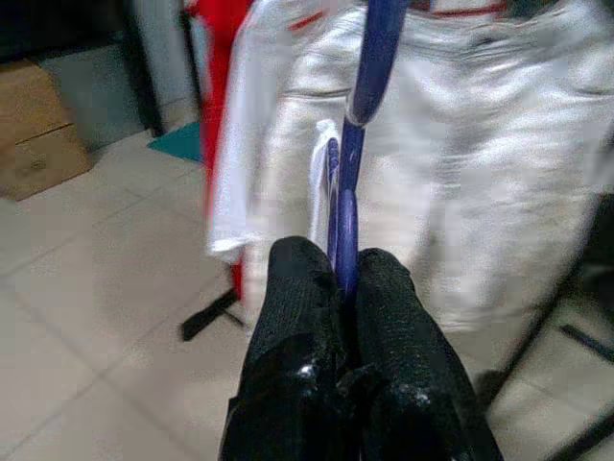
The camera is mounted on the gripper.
[request] Of the spot at (351, 270) and the spot at (121, 335), which one is farther from the camera? Use a full sentence.
[reply] Of the spot at (121, 335) and the spot at (351, 270), the one with the larger depth is the spot at (121, 335).
[request] Would the spot at (122, 334) be more than 26 in from the camera in this shot?
[reply] yes
[request] The spot at (55, 418) from the spot at (351, 270), distance? Use a full sentence.
[reply] distance from the spot at (55, 418) to the spot at (351, 270) is roughly 39.1 in
[request] How far off is the spot at (386, 303) from whoever took this picture? Use a full sentence.
[reply] From the lens, the spot at (386, 303) is about 2.8 in away.
[request] How far does the spot at (55, 418) lie from the point of view of this shot? Use a full sentence.
[reply] Along the camera's viewing axis, the spot at (55, 418) is 32.2 in out.
[request] How far are the spot at (386, 303) and the spot at (322, 282) from each other? Use a full sentence.
[reply] Taking depth into account, the spot at (386, 303) and the spot at (322, 282) are 0.5 in apart.
[request] In terms of depth, which comes first from the camera: the spot at (76, 422) or the spot at (322, 282)? Use a full sentence.
[reply] Measured from the camera, the closer of the spot at (76, 422) and the spot at (322, 282) is the spot at (322, 282).
[request] how far between the spot at (122, 334) and the spot at (76, 422)
Use a full sentence.
[reply] The straight-line distance between the spot at (122, 334) and the spot at (76, 422) is 7.7 in.
